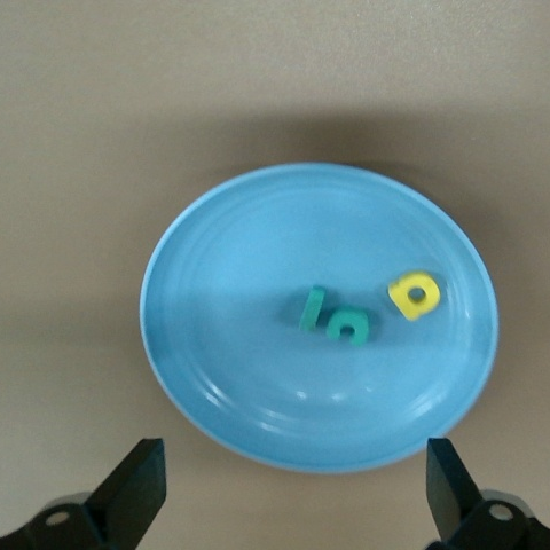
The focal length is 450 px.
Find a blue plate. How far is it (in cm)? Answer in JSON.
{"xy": [297, 400], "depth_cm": 28.9}
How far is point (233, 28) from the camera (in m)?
0.206
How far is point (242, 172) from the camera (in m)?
0.235
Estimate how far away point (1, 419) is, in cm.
31.8
